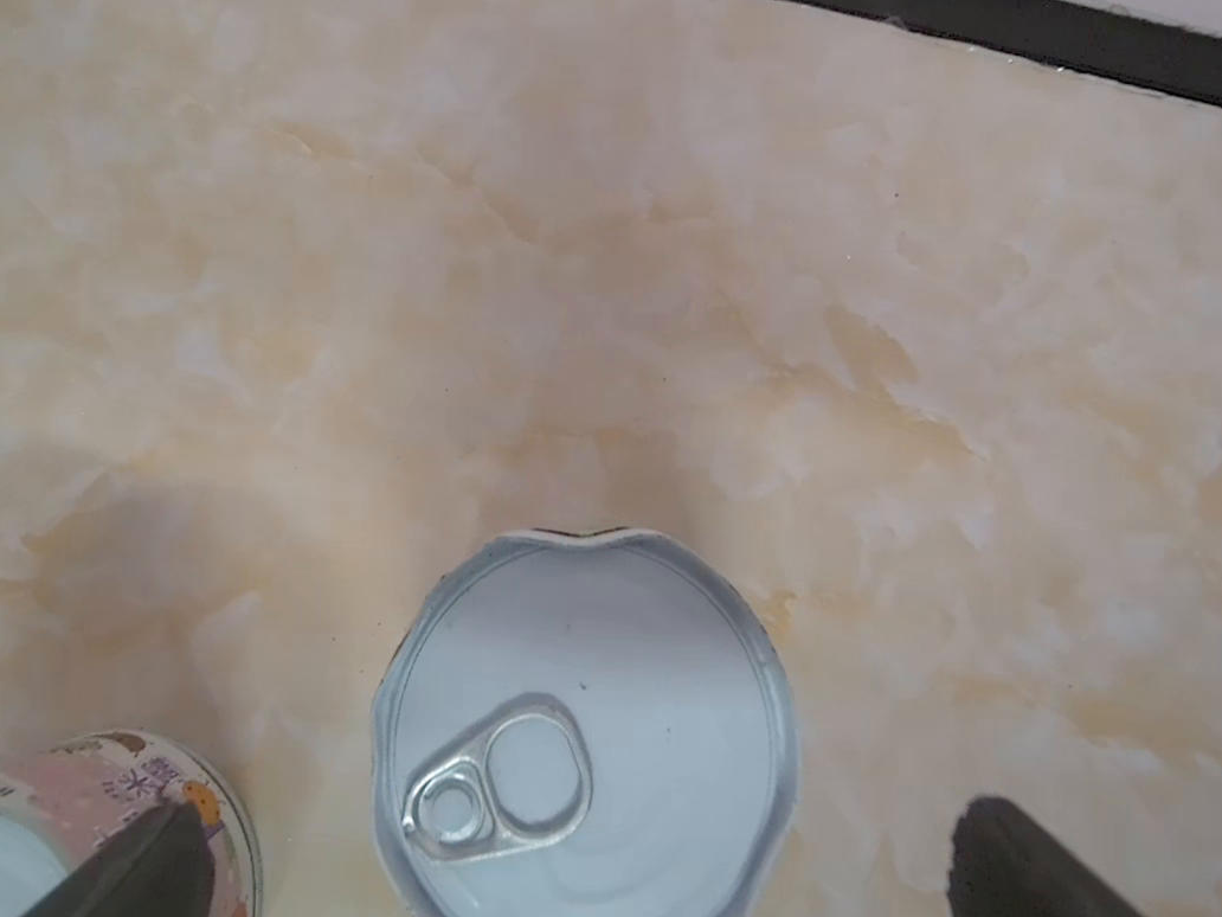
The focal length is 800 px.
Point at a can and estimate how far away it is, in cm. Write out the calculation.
Position in the image: (585, 752)
Endpoints: (374, 767), (798, 767)
Apparent size = 798 − 374 = 424 px
Real size ≈ 7.4 cm
Depth = focal length × real size / apparent size = 800 × 7.4 / 424 = 14.0 cm
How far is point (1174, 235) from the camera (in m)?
0.221
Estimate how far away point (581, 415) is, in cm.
20.8
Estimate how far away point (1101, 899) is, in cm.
7.5
